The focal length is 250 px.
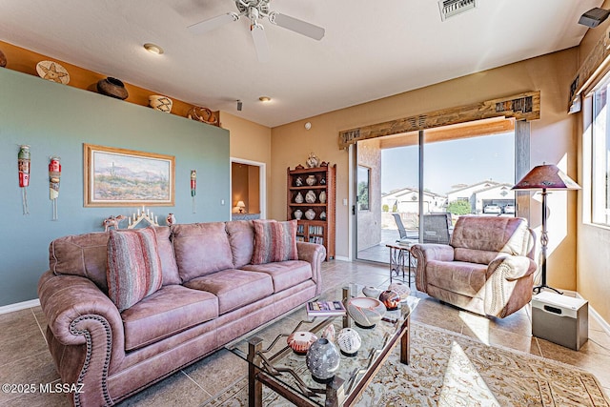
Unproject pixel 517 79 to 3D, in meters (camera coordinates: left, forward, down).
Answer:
(-2.81, 3.36, -1.64)

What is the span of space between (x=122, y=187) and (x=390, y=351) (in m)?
3.99

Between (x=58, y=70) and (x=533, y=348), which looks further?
(x=58, y=70)

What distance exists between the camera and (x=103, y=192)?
3477mm

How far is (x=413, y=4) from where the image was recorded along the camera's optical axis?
237cm

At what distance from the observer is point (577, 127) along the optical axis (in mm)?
3004

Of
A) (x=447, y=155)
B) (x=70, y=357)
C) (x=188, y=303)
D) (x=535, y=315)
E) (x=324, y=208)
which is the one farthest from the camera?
(x=324, y=208)

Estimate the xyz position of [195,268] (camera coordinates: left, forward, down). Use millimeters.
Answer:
(1005, 2334, 597)

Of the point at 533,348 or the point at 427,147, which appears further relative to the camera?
the point at 427,147

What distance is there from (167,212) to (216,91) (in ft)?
7.13

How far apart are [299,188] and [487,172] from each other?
10.9 feet

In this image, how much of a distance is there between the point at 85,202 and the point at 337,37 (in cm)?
376

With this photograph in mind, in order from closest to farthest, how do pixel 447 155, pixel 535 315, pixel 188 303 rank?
pixel 188 303 < pixel 535 315 < pixel 447 155

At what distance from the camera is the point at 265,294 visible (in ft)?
7.50

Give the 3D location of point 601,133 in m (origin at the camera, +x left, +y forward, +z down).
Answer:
(-3.02, 2.58, -0.71)

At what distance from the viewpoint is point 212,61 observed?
3.35 metres

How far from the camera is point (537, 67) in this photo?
10.6ft

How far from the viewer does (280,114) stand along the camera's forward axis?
5.40m

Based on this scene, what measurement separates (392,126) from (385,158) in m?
0.66

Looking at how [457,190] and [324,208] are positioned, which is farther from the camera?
[324,208]

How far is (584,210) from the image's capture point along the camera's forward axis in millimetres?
2809

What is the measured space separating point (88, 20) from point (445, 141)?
191 inches

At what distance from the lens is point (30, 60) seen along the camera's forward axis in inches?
123
